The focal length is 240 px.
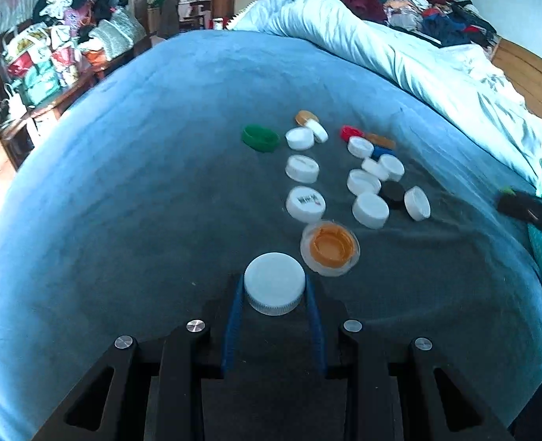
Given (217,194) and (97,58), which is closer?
(217,194)

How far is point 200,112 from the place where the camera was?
292mm

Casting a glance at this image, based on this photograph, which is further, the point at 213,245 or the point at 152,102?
the point at 152,102

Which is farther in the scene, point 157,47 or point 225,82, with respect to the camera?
point 157,47

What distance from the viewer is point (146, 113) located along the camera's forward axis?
11.26 inches

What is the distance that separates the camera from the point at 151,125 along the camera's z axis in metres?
0.266

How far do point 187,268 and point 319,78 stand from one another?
48.2 centimetres

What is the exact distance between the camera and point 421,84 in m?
0.463

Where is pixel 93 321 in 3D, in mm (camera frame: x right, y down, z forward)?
(-114, 65, 115)

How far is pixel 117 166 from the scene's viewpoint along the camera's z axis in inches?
8.31

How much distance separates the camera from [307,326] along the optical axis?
0.131m

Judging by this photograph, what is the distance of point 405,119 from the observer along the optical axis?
381 millimetres

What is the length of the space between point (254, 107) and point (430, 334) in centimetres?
32.9

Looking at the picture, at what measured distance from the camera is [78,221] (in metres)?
0.164

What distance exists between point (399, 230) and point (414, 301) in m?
0.066

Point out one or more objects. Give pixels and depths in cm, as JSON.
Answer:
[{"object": "bed", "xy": [133, 189], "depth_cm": 19.2}, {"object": "white cap", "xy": [274, 283], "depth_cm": 11.5}]

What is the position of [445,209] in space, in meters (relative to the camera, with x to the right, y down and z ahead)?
(0.191, -0.012, 0.215)

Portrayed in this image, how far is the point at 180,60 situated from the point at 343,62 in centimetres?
47.7
